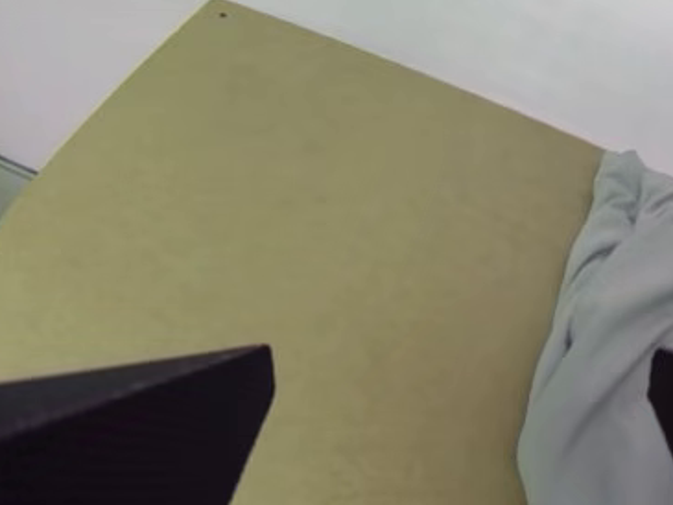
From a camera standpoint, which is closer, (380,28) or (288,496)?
(288,496)

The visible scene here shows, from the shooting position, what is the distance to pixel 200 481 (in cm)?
8.5

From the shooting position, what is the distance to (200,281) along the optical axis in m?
0.386

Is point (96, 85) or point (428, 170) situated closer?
point (428, 170)

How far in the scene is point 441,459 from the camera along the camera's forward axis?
13.52 inches

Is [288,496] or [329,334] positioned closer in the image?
[288,496]

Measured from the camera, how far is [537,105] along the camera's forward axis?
56.5cm

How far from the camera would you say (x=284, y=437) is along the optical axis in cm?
33.6

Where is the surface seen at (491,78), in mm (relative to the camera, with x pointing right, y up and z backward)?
(140, 161, -559)

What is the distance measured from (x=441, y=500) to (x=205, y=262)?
0.199m

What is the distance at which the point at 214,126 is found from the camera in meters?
0.470

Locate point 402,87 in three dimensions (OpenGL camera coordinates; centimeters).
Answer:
(5.6, 14.5, -54.7)

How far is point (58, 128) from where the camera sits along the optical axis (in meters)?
0.791

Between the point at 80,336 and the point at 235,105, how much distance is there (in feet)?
0.742

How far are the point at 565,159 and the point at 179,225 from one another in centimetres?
33.5

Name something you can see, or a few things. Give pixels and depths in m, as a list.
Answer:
- t-shirt [635,432]: 0.355 m

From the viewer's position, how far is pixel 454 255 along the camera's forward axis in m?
0.439

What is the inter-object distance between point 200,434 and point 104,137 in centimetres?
40.0
